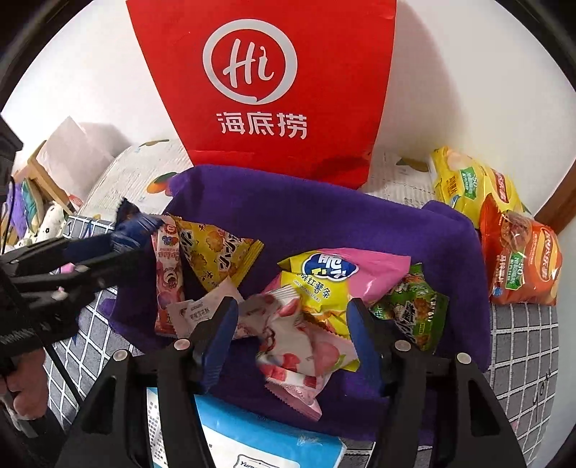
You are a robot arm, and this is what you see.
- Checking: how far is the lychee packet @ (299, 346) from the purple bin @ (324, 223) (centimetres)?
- 12.8 cm.
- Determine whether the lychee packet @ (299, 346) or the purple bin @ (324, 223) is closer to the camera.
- The lychee packet.
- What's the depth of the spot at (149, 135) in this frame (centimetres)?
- 35.3 cm.
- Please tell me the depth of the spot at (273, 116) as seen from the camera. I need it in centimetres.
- 17.7 cm.
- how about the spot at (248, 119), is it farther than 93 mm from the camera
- Yes.
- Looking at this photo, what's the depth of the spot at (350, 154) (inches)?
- 7.8 in.
